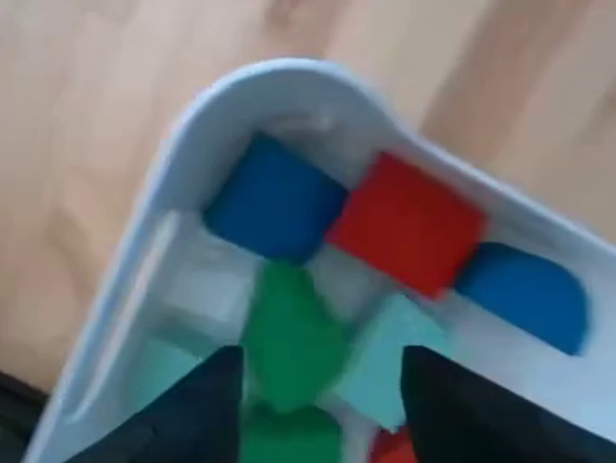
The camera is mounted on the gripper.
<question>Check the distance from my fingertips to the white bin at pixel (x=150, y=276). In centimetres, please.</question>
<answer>4.8 centimetres in a straight line.</answer>
